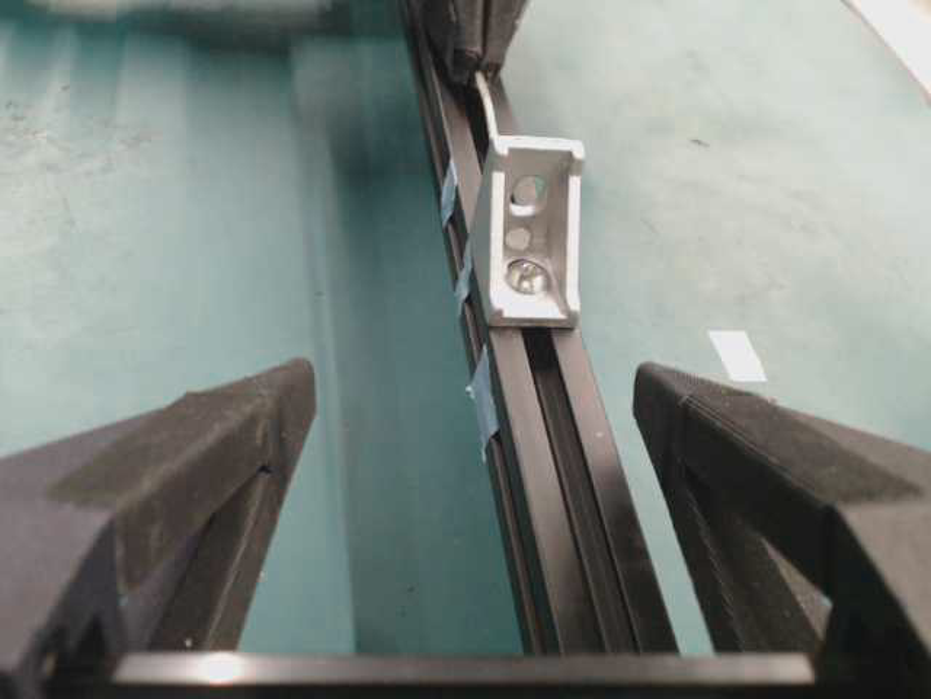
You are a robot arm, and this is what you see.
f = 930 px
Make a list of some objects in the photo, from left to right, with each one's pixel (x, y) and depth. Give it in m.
- white tape piece: [450, 187]; 0.226 m
- white tape piece: [463, 280]; 0.210 m
- white tape piece: [479, 391]; 0.193 m
- silver metal corner bracket: [524, 243]; 0.200 m
- metal screw: [524, 275]; 0.193 m
- black aluminum rail: [582, 575]; 0.153 m
- white tape piece: [736, 353]; 0.249 m

